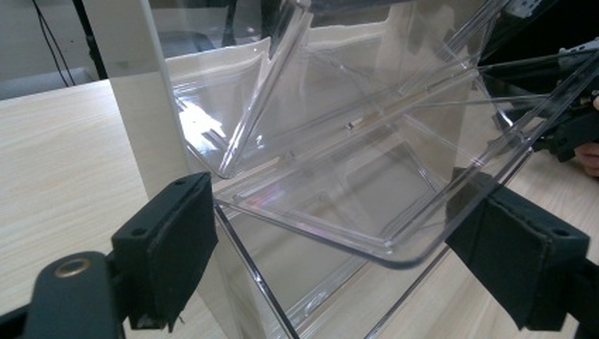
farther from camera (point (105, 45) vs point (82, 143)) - Point (82, 143).
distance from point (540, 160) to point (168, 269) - 45.8 cm.
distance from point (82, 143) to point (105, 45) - 22.2 cm.
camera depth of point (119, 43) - 13.4 cm.
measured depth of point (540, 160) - 38.3 cm.
